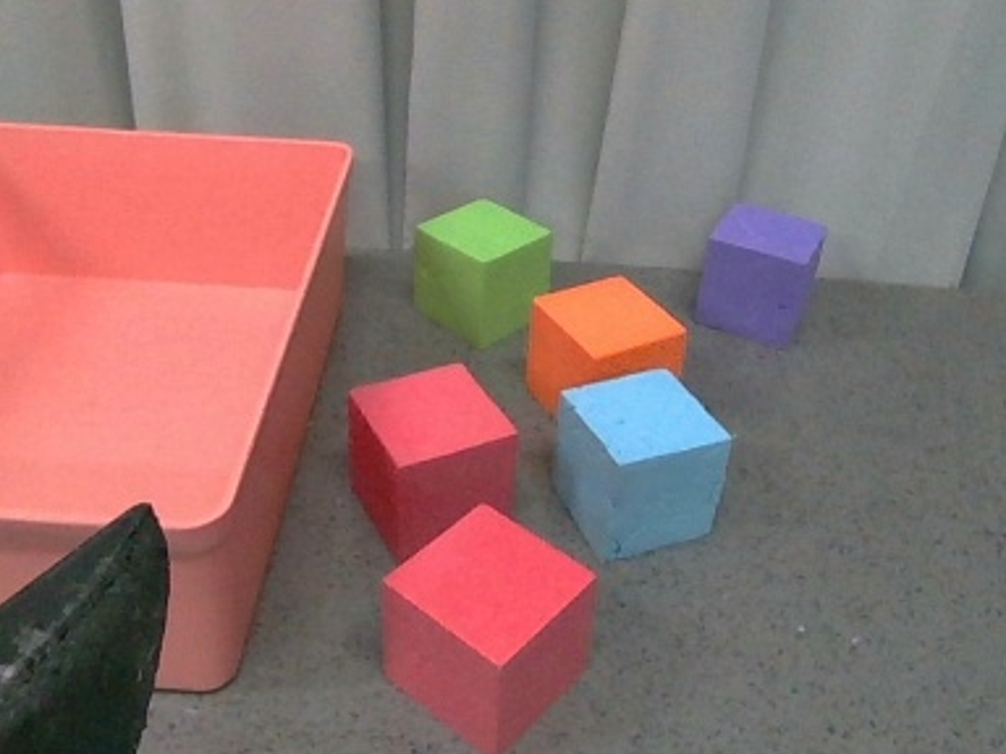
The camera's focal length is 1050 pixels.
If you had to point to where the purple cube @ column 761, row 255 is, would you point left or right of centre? right
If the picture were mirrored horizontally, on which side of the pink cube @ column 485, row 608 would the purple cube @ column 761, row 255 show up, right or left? left
